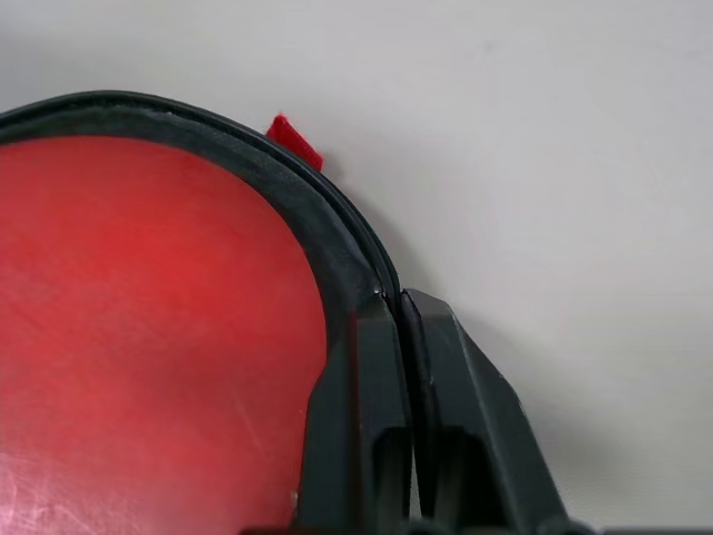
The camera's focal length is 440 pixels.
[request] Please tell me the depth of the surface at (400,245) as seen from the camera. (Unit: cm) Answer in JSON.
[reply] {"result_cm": 13.9}
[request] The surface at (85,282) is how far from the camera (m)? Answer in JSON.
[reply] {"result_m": 0.110}
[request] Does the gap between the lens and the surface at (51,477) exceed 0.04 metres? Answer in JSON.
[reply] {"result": true}
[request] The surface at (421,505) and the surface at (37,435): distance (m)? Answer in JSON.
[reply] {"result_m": 0.083}
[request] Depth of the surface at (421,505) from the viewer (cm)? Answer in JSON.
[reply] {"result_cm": 6.8}
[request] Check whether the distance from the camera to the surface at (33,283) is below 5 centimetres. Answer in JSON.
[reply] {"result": false}
